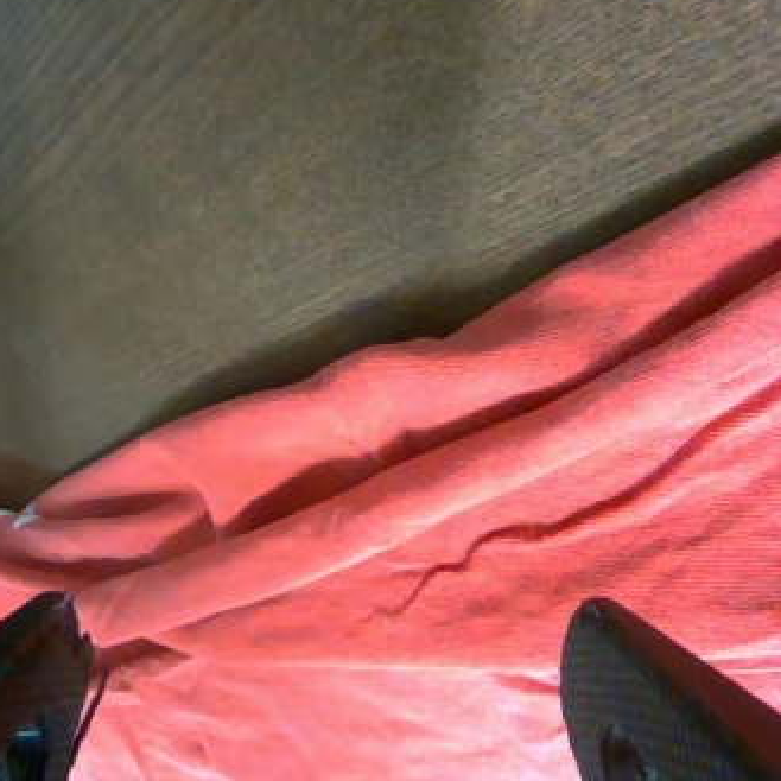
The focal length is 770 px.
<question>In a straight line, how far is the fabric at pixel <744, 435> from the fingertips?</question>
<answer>~10.2 cm</answer>
